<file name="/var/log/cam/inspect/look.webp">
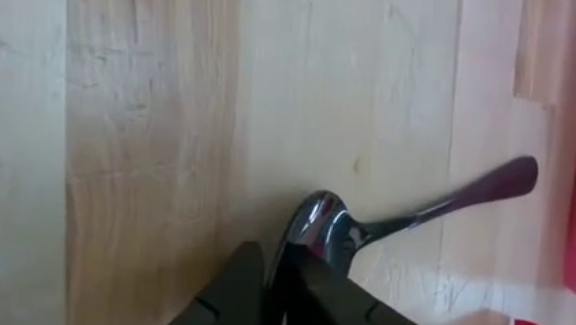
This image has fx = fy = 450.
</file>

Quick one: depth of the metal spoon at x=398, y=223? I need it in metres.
0.145 meters
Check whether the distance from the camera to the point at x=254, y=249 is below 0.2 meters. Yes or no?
yes
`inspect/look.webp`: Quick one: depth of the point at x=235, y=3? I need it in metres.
0.101 meters
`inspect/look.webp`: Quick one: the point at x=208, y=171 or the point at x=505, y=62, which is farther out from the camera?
the point at x=505, y=62
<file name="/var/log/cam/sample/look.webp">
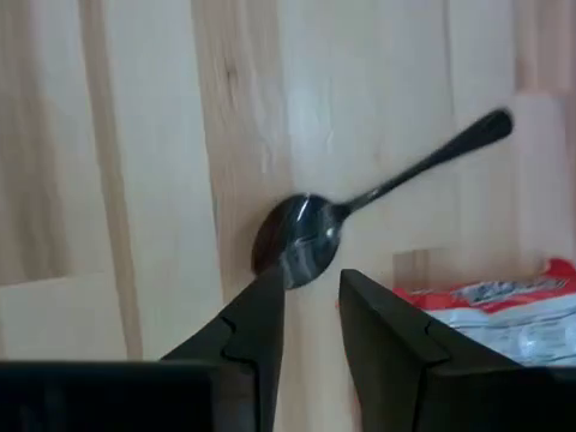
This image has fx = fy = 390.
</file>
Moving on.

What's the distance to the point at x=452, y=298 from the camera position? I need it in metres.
0.194 meters
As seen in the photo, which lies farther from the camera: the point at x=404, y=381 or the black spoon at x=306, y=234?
the black spoon at x=306, y=234
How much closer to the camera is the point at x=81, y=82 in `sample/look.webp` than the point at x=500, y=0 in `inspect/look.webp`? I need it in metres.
0.028 meters
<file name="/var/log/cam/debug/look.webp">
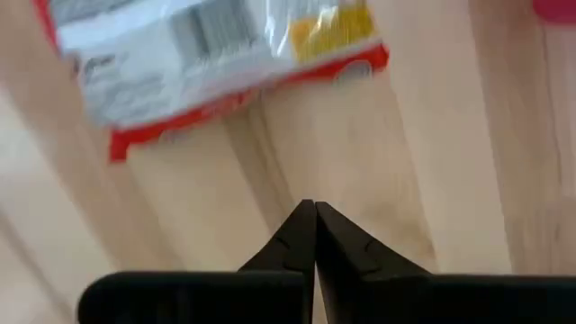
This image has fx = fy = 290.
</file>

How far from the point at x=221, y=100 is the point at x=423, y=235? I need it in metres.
0.135 meters
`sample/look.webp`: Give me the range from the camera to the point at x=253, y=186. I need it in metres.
0.175 meters
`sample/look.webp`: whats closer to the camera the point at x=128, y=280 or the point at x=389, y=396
the point at x=389, y=396
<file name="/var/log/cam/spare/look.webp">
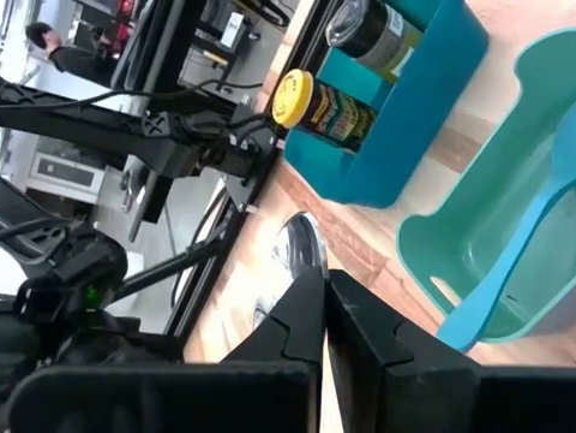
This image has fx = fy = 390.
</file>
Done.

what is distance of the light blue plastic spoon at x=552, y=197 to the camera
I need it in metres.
0.207 meters
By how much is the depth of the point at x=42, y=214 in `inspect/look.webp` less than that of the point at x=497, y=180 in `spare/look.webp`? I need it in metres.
0.175 meters
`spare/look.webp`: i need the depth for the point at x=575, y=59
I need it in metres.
0.204 meters
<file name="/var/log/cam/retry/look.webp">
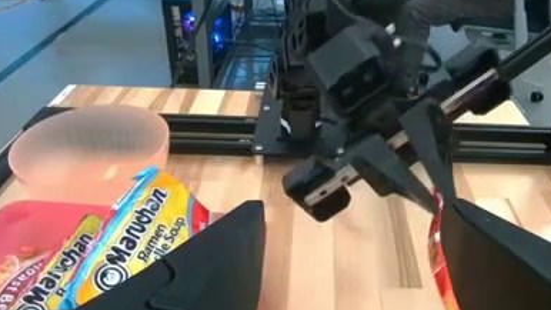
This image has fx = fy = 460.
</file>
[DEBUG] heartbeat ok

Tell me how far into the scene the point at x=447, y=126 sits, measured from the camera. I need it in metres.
0.320 meters
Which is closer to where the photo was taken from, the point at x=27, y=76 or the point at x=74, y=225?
the point at x=74, y=225
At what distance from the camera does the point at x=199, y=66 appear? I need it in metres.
2.067 meters
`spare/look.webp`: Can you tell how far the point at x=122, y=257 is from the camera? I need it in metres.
0.349 meters
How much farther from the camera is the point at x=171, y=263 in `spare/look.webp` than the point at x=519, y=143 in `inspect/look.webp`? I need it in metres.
0.415 meters
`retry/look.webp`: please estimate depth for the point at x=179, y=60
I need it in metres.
2.551 meters
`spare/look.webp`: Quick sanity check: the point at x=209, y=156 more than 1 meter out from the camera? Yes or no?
no
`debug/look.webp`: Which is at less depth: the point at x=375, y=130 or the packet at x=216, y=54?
the packet at x=216, y=54
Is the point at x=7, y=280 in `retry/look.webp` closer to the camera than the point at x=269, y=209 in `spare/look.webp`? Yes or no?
yes
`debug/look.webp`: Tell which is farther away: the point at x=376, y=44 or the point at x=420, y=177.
the point at x=420, y=177
